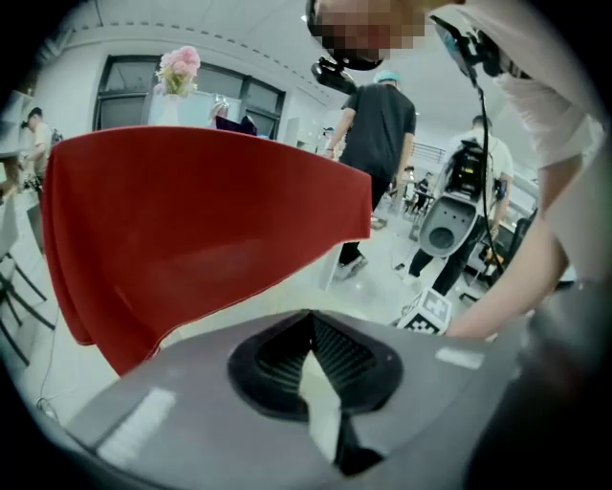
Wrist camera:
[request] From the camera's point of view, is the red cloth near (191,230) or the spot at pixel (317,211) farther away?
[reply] spot at pixel (317,211)
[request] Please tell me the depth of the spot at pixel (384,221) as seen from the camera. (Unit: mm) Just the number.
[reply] 2795
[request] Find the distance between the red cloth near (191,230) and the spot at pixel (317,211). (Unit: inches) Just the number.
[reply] 10.3
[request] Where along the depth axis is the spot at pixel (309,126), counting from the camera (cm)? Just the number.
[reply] 260.9
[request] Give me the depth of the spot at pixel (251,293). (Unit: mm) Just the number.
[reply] 282
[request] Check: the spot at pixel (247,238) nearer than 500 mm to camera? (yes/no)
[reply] yes
